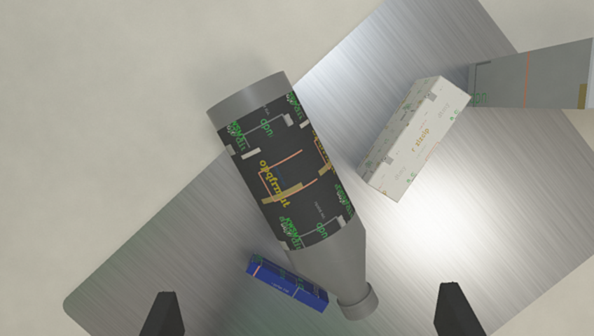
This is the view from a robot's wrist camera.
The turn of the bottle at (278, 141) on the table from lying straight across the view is 62 deg.
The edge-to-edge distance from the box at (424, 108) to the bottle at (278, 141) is 0.6 inches.
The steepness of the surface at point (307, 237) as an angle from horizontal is 13 deg.
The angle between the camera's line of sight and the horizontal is 80 deg.
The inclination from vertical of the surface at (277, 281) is 89 deg.
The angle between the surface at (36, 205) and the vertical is 90 deg.
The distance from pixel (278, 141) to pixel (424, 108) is 4.0 inches.
